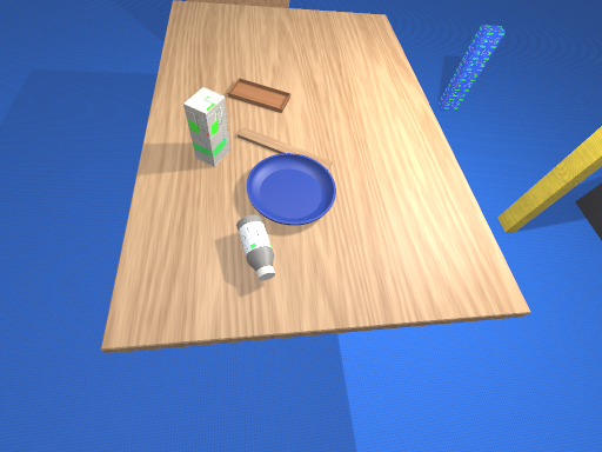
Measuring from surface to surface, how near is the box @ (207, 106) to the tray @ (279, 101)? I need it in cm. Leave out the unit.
16
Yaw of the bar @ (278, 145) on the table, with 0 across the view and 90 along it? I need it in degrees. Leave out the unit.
23
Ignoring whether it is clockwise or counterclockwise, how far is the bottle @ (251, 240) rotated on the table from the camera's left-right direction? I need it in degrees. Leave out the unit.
70
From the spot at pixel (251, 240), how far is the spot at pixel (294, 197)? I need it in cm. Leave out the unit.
16
